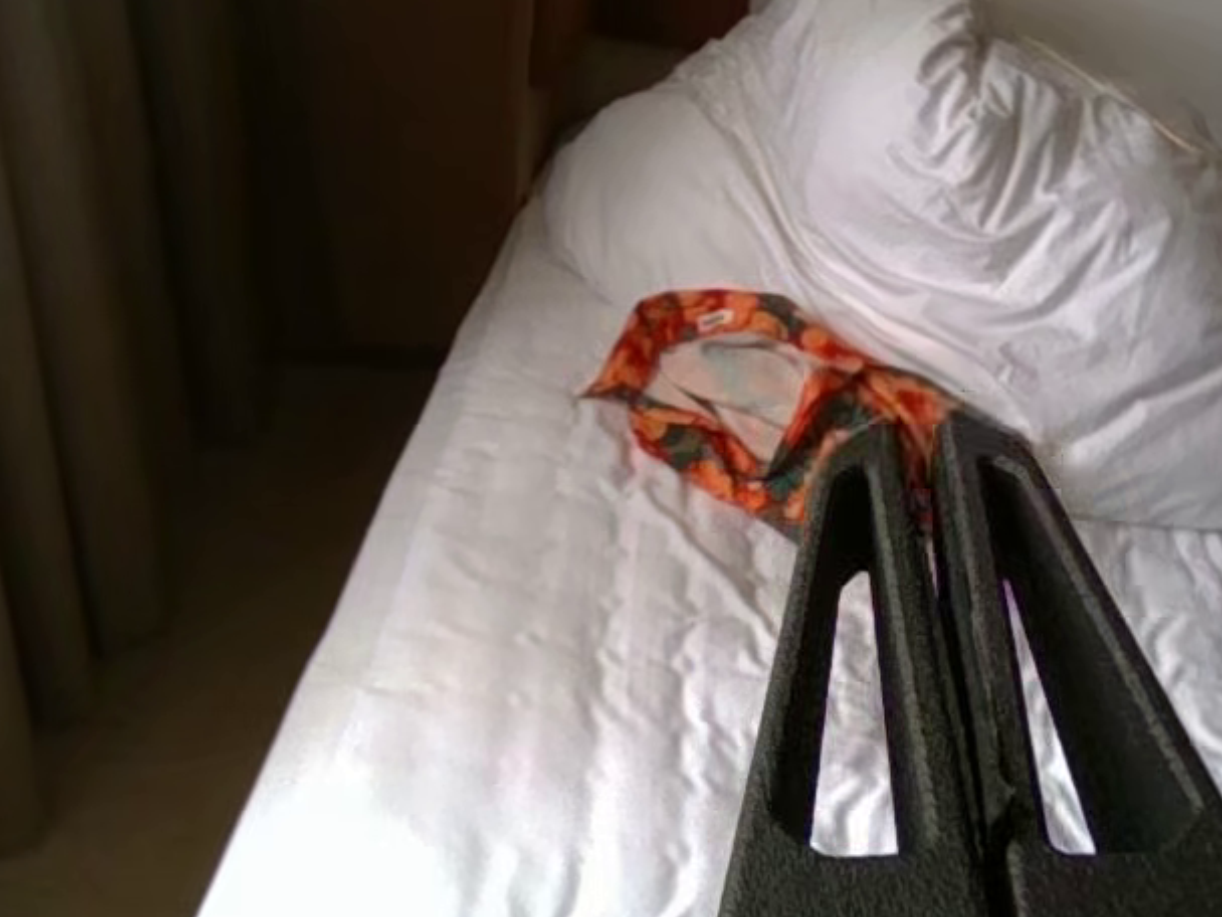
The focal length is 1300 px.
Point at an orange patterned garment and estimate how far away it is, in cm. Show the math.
Position in the image: (746, 391)
Endpoints: (727, 499), (825, 331)
Apparent size = √((825 − 727)² + (499 − 331)²) = 194 px
Real size ≈ 19.9 cm
Depth = focal length × real size / apparent size = 1300 × 19.9 / 194 = 133.4 cm
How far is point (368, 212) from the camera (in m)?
2.211
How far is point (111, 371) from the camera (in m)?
1.403
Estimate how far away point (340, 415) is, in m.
2.239
